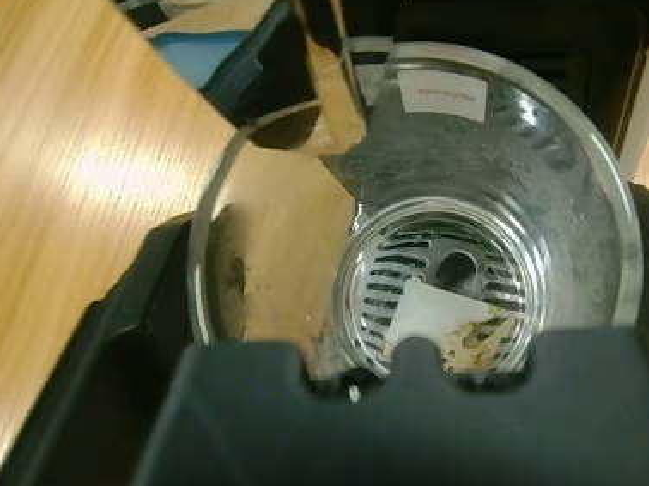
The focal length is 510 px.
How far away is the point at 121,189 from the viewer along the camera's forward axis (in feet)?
0.91

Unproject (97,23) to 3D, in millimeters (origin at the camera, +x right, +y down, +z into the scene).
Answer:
(-136, -133, 332)

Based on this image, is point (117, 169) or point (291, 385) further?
point (117, 169)

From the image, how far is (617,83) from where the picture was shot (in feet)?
0.29

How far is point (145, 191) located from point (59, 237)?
5.1 centimetres

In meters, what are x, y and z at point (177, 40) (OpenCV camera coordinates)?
(-0.016, -0.022, 0.058)

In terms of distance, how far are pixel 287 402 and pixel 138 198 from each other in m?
0.24

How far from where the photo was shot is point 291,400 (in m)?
0.05

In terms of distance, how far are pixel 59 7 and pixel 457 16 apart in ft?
1.15

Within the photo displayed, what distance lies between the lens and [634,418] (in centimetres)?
4.4

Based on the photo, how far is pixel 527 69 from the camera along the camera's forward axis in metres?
0.09

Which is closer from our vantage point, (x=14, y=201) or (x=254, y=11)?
(x=254, y=11)

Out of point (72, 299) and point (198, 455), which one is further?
point (72, 299)

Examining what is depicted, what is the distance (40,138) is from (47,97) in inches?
1.12

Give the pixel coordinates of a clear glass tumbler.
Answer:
(418, 217)

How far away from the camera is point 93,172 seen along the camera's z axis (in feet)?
0.95

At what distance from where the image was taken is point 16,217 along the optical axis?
300 millimetres

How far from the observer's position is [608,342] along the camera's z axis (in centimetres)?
5.1
